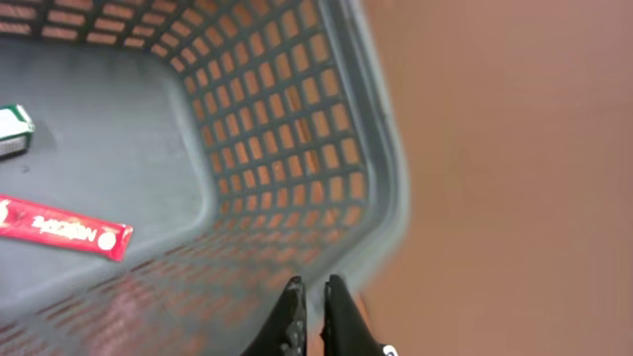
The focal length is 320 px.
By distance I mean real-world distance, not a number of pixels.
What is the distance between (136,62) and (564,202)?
580 millimetres

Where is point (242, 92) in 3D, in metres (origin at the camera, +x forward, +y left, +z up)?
(0.333, 0.078, 0.090)

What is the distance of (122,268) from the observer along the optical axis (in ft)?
0.977

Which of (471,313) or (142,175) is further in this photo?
(471,313)

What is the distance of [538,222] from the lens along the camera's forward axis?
479 mm

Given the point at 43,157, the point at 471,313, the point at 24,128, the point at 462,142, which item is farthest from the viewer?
the point at 471,313

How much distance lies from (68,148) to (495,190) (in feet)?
1.786

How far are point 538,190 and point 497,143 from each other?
0.291 feet

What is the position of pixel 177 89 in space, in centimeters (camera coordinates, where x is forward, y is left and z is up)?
(37.0, 16.3, 10.4)

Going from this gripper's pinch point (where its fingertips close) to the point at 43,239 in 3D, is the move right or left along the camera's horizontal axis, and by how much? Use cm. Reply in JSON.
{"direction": "left", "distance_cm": 22.0}

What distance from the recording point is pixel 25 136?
25.0 cm

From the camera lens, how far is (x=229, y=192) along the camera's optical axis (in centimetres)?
38.0

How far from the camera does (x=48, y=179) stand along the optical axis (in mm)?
270

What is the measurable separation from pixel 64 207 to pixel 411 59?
48.1 cm

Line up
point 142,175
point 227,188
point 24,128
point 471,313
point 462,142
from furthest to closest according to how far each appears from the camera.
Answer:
point 471,313, point 462,142, point 227,188, point 142,175, point 24,128

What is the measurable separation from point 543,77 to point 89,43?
0.534m

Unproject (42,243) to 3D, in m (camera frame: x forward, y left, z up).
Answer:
(0.258, 0.224, -0.053)

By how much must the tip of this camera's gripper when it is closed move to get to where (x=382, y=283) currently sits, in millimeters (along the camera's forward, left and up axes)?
(572, -135, -184)

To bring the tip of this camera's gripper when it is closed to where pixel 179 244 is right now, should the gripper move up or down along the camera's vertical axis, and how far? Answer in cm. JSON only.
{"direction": "down", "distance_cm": 3.8}

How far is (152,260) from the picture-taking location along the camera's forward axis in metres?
0.313

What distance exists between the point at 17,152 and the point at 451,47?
51.7 cm

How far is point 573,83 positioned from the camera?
40.9cm

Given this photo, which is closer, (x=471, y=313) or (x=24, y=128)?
(x=24, y=128)

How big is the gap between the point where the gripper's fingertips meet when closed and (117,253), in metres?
0.273

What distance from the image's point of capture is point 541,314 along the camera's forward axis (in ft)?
1.691

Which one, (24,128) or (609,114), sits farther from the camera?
(609,114)

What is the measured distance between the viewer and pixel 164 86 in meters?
0.364
